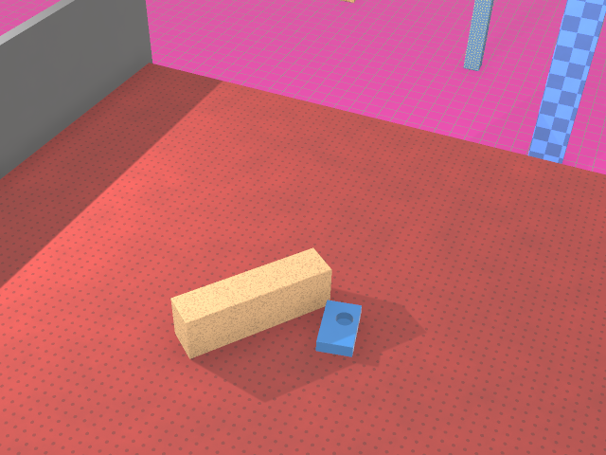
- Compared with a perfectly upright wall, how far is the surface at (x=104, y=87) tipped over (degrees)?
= 0
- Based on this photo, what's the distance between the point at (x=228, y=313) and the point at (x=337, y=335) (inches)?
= 5.5
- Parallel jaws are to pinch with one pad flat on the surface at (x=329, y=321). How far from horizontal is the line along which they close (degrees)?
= 89
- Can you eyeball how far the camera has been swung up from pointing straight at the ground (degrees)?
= 50
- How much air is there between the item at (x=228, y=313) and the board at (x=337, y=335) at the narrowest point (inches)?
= 0.2
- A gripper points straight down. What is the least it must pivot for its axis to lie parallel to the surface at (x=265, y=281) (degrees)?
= 90
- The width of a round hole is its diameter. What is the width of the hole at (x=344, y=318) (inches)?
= 0.9
